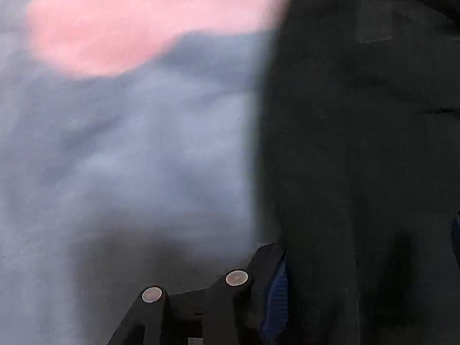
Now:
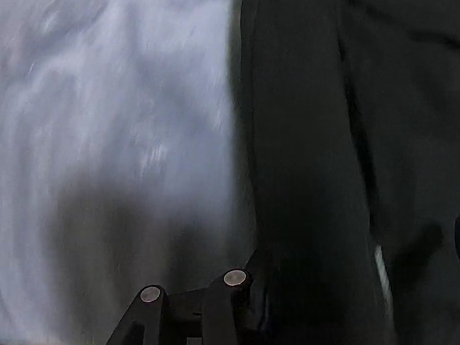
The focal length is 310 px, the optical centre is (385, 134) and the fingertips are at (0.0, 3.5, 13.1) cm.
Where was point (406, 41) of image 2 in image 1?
[415, 115]
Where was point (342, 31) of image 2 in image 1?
[354, 117]
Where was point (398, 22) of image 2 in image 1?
[407, 96]
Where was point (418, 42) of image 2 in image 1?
[426, 115]
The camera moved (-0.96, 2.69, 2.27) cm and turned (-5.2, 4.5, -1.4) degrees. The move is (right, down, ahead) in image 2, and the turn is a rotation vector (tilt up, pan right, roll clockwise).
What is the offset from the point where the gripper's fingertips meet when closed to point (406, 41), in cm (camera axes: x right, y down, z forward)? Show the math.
Match in image 1: (415, 115)
Lens distortion: small
Without the rotation = (415, 115) rotated by (5.2, -4.5, 1.4) degrees = (392, 87)
Parallax in y = 87 − 41 = 46 px
Pixels from centre = 87 − 134 = -47 px
Depth = (focal length × move down − pixels from centre × move ahead) / parallax = (310 × 2.69 − (-47) × 2.27) / 46 = (833.9 − (-106.69)) / 46 = 940.59 / 46 = 20.4 cm
Right of the camera ≈ 1.5 cm
Down from the camera ≈ -6.4 cm
From the fingertips = (right, down, depth) − fingertips = (1.5, -6.4, 20.4) − (0.0, 3.5, 13.1) = (1.5, -9.9, 7.3) cm
If I closed now, would that point be between the fingertips? no
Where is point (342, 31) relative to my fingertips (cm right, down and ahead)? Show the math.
Match in image 1: (354, 117)
Lens distortion: too large to triangulate
Depth ≈ 17.1 cm
Right of the camera ≈ -2.5 cm
Down from the camera ≈ -6.0 cm
From the fingertips = (right, down, depth) − fingertips = (-2.5, -6.0, 17.1) − (0.0, 3.5, 13.1) = (-2.5, -9.5, 4.0) cm
If I closed now, would that point be between the fingertips? no
